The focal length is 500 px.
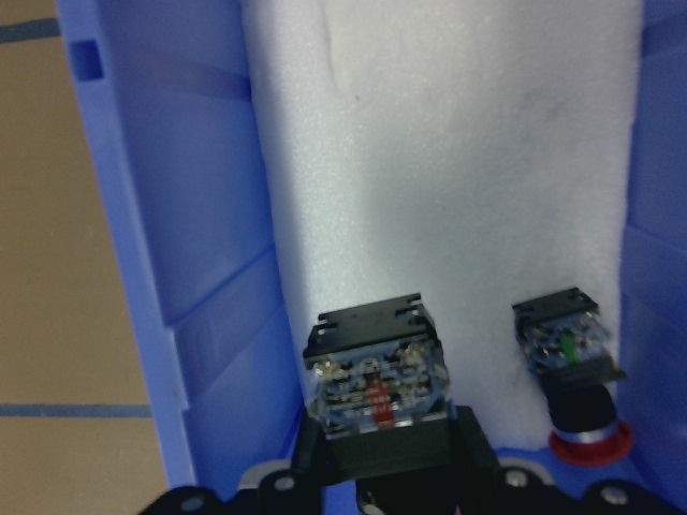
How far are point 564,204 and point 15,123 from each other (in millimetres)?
301

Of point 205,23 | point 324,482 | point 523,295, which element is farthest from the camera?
point 523,295

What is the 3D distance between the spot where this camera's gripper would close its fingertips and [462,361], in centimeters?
10.7

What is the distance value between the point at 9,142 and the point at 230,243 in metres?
0.178

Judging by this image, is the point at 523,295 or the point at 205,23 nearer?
the point at 205,23

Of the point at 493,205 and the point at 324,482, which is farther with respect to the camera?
the point at 493,205

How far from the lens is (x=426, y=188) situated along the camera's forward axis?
0.235 m

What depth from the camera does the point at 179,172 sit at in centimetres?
17.7

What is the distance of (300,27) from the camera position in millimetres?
223

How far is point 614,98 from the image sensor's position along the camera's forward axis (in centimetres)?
21.6

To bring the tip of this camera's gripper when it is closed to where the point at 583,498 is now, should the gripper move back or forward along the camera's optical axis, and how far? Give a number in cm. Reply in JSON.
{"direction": "back", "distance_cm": 5.2}

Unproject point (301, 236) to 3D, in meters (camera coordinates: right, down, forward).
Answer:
(-0.023, -0.012, 0.250)

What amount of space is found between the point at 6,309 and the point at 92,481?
0.134m

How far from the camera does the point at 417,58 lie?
22.0cm

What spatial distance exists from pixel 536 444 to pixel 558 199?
13.1 centimetres

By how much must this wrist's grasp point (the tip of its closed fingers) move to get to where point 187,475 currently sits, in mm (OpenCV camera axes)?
(-67, 17, 11)

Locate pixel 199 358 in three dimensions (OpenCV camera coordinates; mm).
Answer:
(-53, 36, 179)

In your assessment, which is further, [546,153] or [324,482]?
[546,153]

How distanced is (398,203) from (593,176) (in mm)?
88

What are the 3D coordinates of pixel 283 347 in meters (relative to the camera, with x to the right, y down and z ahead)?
(-0.032, 0.045, 0.256)

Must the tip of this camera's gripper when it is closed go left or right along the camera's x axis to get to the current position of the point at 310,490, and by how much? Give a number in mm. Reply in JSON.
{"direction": "left", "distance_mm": 21}

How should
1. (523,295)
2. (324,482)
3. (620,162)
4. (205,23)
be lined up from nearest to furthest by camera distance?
(324,482)
(205,23)
(620,162)
(523,295)

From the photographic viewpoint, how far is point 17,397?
339mm

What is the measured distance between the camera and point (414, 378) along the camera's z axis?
0.144 m

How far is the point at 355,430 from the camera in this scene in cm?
13.8

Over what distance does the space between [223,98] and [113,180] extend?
78mm

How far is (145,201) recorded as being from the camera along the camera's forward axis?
156 millimetres
